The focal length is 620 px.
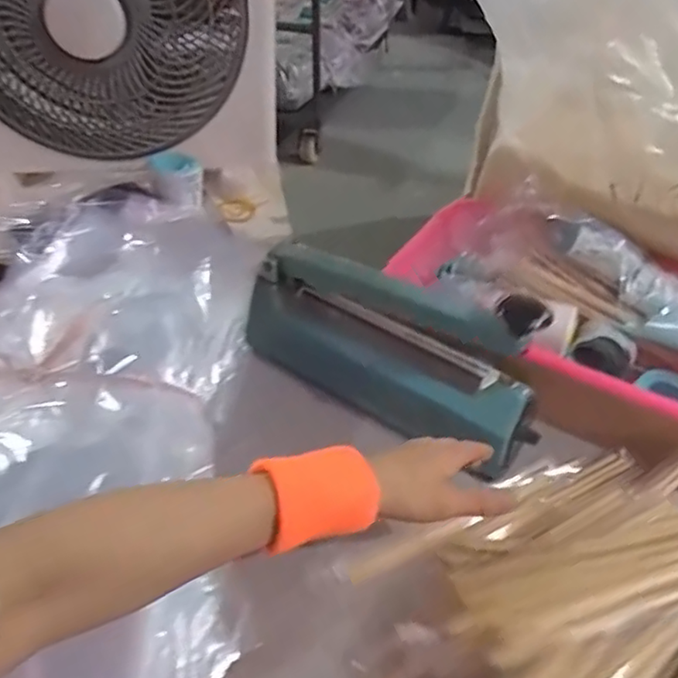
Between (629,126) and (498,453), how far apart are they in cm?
35.3

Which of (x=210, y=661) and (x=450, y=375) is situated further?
(x=450, y=375)

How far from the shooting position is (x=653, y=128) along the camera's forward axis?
61.6 cm

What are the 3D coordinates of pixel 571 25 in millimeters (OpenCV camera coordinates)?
(237, -323, 623)

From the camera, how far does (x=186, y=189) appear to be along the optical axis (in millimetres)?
720

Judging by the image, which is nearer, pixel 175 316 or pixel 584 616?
pixel 584 616

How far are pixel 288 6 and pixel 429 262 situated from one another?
2067mm

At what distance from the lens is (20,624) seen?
318 mm

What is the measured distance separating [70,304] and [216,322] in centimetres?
13.4

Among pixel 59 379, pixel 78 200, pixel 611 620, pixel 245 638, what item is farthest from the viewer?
pixel 78 200

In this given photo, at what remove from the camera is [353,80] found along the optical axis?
2.102 m

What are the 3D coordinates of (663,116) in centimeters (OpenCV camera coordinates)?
(31.9, -22.2, 61.2)

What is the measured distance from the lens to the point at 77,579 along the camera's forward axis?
0.334 metres

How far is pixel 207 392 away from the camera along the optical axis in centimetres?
55.5

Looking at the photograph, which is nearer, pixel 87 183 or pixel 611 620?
pixel 611 620

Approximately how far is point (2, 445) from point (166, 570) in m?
0.193

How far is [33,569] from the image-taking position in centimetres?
32.5

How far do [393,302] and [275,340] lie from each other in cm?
12.8

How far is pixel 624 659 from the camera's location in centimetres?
41.2

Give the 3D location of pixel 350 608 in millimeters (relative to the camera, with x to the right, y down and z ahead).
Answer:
(7, 203, 489)

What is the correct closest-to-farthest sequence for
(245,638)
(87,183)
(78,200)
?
(245,638), (78,200), (87,183)

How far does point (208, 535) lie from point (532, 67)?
0.607m

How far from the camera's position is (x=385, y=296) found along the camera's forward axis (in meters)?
0.593
